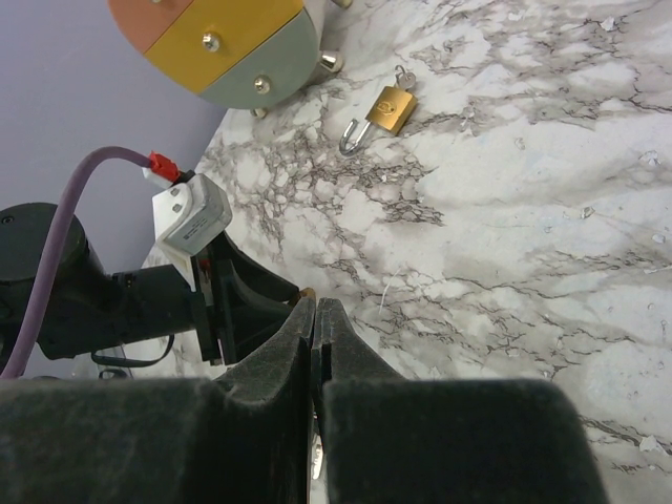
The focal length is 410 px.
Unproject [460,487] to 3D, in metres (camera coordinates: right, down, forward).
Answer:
(0.009, 0.017, 0.029)

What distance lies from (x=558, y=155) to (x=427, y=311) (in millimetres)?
143

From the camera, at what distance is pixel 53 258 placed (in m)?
0.227

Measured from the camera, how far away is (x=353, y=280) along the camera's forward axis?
1.232ft

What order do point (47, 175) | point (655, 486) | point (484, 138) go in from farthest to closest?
point (47, 175) > point (484, 138) > point (655, 486)

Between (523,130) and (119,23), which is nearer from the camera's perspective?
(523,130)

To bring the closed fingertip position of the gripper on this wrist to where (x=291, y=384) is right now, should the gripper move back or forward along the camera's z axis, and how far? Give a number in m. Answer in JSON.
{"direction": "back", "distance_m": 0.076}

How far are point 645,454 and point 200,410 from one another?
0.247m

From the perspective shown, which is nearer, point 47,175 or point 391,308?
point 391,308

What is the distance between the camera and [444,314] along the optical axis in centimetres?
30.1

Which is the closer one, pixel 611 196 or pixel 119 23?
pixel 611 196

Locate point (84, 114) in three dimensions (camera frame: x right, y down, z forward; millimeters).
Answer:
(-406, -223, 655)

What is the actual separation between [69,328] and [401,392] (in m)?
0.310

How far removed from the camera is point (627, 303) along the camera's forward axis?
0.745 feet

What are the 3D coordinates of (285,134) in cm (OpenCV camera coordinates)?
(-7.2, -16.2, 56.3)

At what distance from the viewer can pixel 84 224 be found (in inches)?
27.95

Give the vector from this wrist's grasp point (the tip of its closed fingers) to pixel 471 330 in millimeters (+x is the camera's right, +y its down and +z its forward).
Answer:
(98, 34, 133)

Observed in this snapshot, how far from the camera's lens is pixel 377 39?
19.55 inches

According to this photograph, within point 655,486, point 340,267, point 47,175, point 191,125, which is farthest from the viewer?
point 191,125

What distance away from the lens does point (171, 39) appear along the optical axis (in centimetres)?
49.0

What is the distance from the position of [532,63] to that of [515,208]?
13.0cm

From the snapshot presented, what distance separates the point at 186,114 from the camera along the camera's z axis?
2.433 ft

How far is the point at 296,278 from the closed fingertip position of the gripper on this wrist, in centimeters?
28.4

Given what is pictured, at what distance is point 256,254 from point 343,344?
41.6cm

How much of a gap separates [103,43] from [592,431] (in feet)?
2.554

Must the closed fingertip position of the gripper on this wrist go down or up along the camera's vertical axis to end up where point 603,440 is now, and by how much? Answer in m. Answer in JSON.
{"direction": "down", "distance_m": 0.078}

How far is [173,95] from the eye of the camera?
2.356ft
